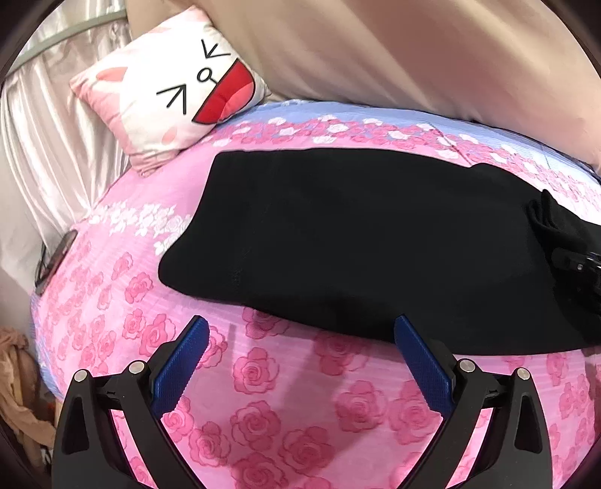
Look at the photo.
Let me know whether the point at (291, 328) is farther from the camera than 400 millimetres. Reply YES or NO.
Answer: NO.
Depth of the point at (441, 381) from the viewer?
Answer: 62 millimetres.
i need the depth for the point at (159, 158)
Answer: 376 millimetres.
how far between the point at (297, 330) and the point at (291, 328)
Answer: 4 millimetres.
How far does the camera sit from the point at (297, 330)?
Answer: 146 millimetres.
Tell me which of the point at (368, 89) and the point at (428, 194) sits nearer to the lens.
Answer: The point at (428, 194).
